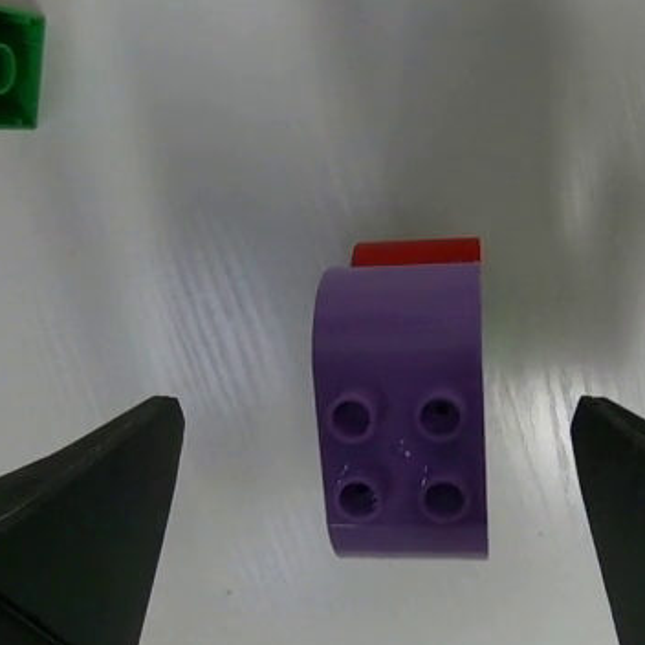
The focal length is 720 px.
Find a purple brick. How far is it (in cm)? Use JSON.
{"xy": [402, 415], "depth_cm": 13.4}
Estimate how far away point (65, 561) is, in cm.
9.6
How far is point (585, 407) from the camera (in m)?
0.15
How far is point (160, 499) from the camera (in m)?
0.14
